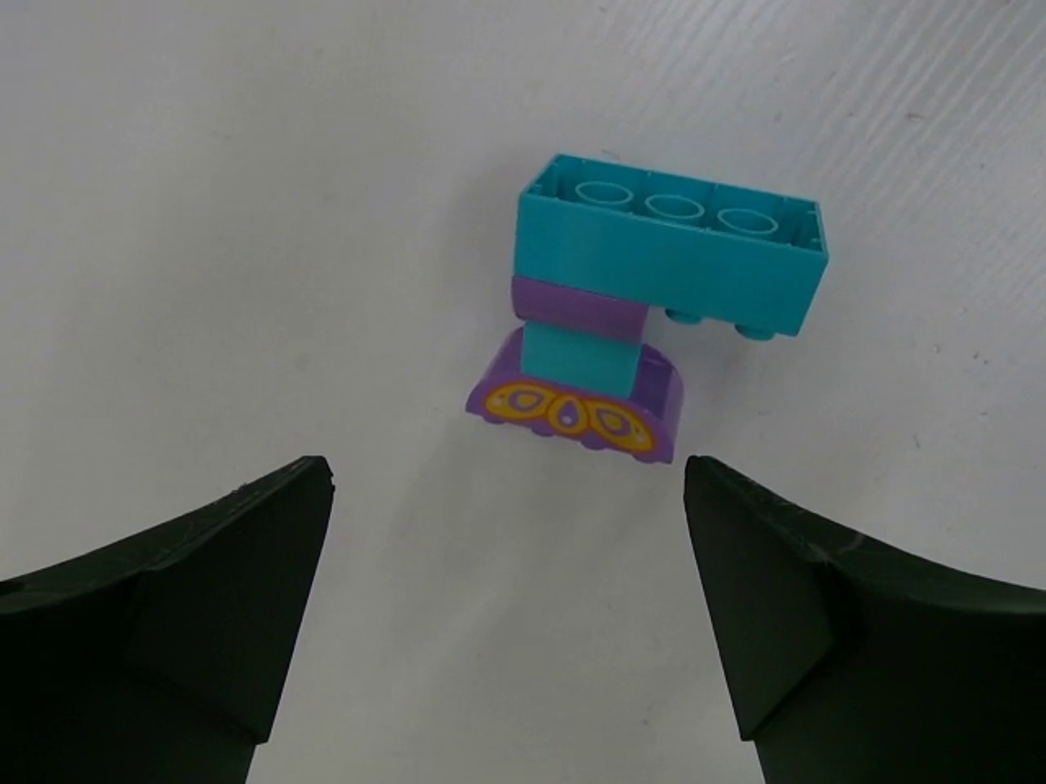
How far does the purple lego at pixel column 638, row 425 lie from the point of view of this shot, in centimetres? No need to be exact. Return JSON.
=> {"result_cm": 18}
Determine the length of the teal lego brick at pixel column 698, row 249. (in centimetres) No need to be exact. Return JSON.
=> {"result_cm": 6}
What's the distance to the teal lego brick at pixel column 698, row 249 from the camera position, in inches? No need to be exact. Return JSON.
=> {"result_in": 5}
